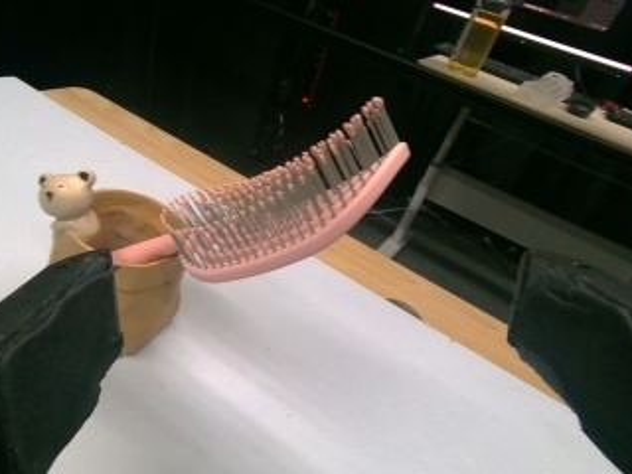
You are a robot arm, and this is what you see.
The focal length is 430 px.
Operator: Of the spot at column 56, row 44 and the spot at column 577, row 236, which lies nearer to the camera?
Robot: The spot at column 56, row 44
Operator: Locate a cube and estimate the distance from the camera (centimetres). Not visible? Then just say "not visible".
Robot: not visible
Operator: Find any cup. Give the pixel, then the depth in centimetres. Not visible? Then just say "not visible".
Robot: column 131, row 271, 22 cm
